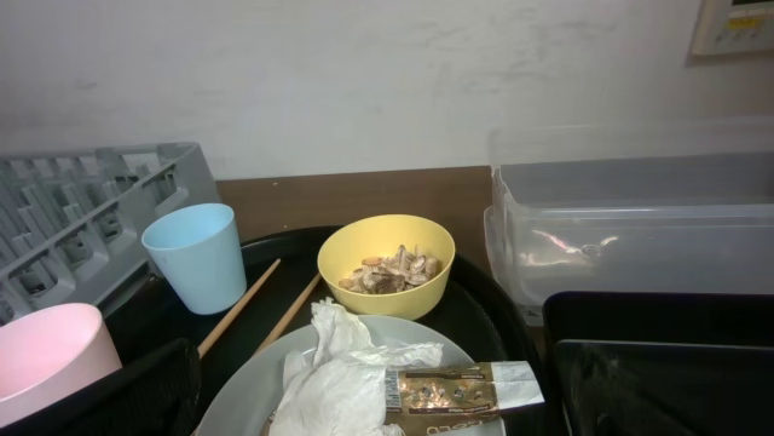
Estimate the left/right move needed to align the gripper with the plate at (242, 388).
A) left 0.10 m B) right 0.10 m
A
If the hand keeps moving straight where it points, how far until the fingertips are level with the plate at (242, 388)?
A) 0.26 m B) 0.12 m C) 0.18 m D) 0.38 m
B
In the gripper's frame, where vertically is the plate at (242, 388) compared with the gripper's line of pointing?
A) up 0.15 m B) down 0.15 m
B
